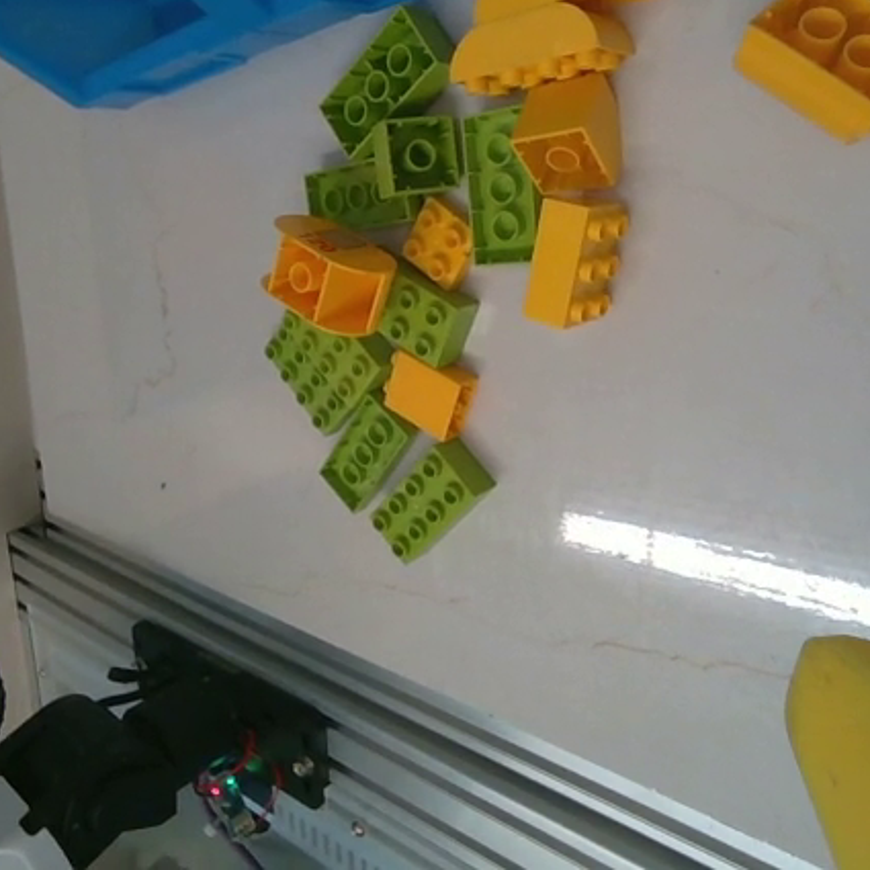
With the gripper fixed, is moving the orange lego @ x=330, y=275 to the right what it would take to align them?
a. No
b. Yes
b
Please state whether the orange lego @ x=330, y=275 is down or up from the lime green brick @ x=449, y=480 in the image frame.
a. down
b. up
b
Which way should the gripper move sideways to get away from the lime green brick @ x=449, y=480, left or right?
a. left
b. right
a
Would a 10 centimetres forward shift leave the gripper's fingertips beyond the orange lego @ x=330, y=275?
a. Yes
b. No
b
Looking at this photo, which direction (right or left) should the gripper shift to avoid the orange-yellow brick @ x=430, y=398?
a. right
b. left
b
